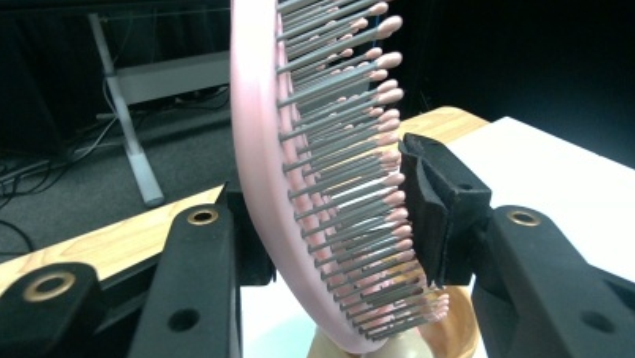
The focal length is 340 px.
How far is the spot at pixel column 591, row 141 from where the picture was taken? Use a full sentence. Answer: From the look of it, the spot at pixel column 591, row 141 is 91.8 centimeters from the camera.
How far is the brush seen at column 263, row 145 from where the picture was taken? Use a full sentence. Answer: From the look of it, the brush seen at column 263, row 145 is 6.4 centimeters from the camera.
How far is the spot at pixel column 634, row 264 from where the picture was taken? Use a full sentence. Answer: From the look of it, the spot at pixel column 634, row 264 is 29.2 centimeters from the camera.
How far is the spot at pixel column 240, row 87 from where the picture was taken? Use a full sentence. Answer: From the look of it, the spot at pixel column 240, row 87 is 6.3 centimeters from the camera.
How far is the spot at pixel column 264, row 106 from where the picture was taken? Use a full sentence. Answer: From the look of it, the spot at pixel column 264, row 106 is 6.3 centimeters from the camera.
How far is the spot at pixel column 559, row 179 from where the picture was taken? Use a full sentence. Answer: From the look of it, the spot at pixel column 559, row 179 is 39.0 centimeters from the camera.
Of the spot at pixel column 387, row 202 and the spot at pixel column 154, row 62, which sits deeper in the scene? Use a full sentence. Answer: Between the spot at pixel column 387, row 202 and the spot at pixel column 154, row 62, the more distant from the lens is the spot at pixel column 154, row 62.
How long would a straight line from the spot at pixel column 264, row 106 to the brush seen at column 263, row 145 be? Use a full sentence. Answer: The spot at pixel column 264, row 106 and the brush seen at column 263, row 145 sit about 0.7 centimeters from each other.
